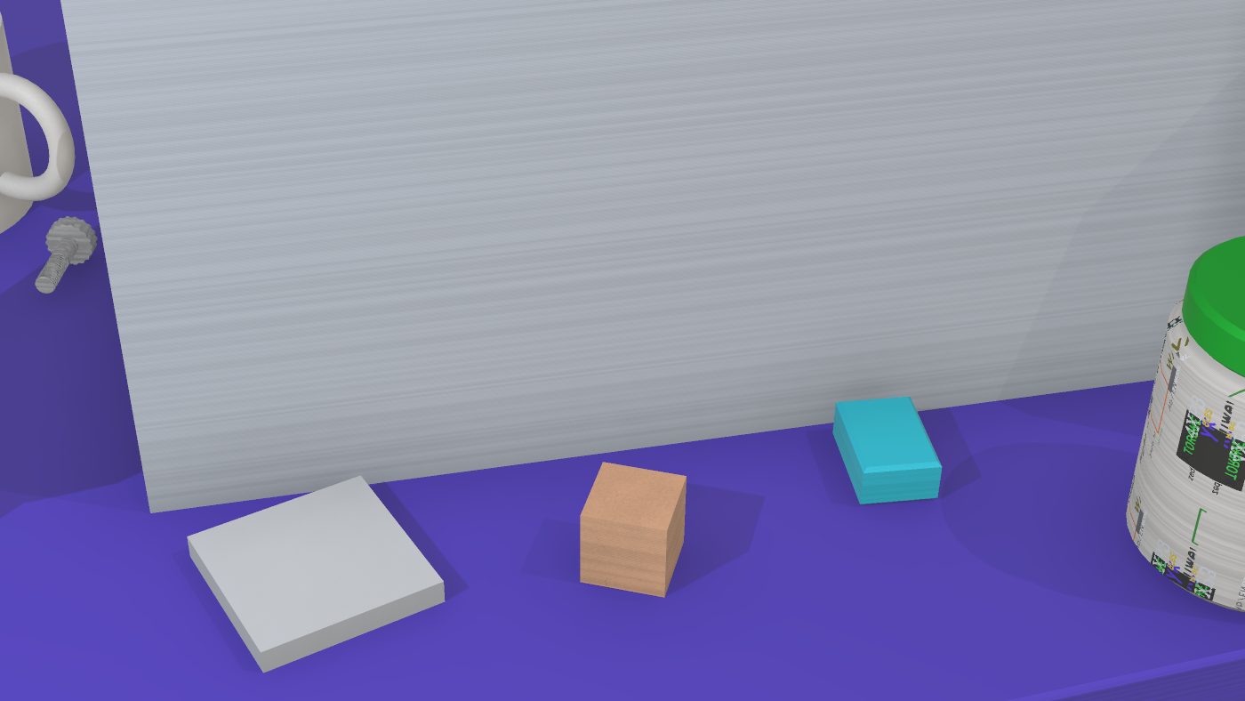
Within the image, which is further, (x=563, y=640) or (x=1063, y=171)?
(x=1063, y=171)

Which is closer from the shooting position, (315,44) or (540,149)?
(315,44)

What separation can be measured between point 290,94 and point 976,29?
219 mm

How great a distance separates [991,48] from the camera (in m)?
0.597

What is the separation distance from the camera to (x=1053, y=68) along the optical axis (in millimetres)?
607

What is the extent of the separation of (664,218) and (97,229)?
0.951 feet

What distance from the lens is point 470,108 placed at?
56.6 centimetres

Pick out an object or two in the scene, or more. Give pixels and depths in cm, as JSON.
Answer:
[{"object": "bolt", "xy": [65, 250], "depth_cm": 73.8}, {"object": "block", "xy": [887, 450], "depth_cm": 63.3}]

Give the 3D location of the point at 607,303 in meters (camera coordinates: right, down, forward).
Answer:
(-0.005, -0.016, 0.620)

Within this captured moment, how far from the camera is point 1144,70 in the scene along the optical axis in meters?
0.615

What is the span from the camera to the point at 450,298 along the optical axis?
60.4cm

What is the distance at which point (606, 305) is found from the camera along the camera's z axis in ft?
2.034

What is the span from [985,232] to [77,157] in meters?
0.417

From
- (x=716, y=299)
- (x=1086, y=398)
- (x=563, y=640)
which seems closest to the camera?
(x=563, y=640)

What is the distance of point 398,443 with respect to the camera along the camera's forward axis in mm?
633

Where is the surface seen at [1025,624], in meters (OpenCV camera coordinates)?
(0.129, 0.087, 0.587)

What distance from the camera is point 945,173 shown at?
0.621 metres

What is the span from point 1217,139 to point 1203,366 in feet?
0.380
